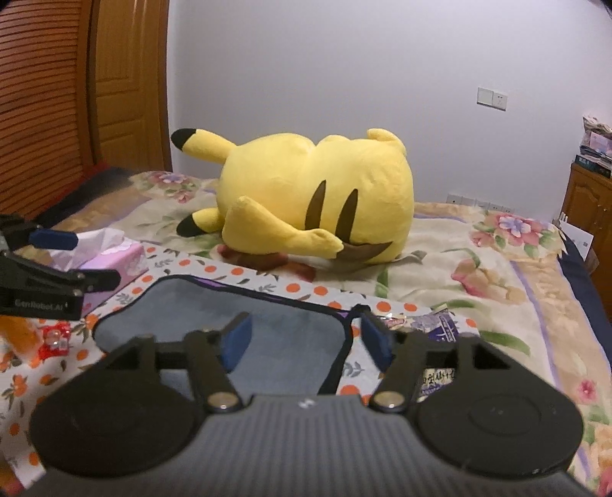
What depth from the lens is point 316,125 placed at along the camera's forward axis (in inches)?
56.95

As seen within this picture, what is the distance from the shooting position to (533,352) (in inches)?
12.01

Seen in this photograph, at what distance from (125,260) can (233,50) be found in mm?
1549

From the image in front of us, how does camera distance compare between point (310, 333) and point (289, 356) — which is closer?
point (289, 356)

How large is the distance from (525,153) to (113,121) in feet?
7.55

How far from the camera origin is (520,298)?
0.42 meters

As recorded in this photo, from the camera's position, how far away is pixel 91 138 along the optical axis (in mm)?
702

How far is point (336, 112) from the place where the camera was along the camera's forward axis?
1379 mm

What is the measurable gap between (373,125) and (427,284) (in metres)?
1.15

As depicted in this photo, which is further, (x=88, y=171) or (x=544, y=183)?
(x=544, y=183)

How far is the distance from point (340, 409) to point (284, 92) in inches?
64.43

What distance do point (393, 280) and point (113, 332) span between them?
1.470ft

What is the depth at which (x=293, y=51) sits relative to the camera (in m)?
1.27

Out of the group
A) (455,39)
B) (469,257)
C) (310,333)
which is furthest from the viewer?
(455,39)

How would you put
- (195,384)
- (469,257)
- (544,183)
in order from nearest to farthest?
(195,384) < (469,257) < (544,183)

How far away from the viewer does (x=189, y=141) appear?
52.8 cm

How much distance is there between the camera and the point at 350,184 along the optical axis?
1.483 feet

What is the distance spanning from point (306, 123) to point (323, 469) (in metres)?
1.60

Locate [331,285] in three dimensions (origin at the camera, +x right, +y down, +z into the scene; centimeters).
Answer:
(4.2, 5.9, 48.5)

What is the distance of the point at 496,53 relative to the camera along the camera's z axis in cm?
93.5

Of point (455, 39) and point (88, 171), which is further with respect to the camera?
point (455, 39)

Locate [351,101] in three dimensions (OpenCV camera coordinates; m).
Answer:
(0.232, -0.786, 1.326)

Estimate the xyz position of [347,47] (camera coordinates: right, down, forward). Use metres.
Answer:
(0.209, -1.063, 1.185)
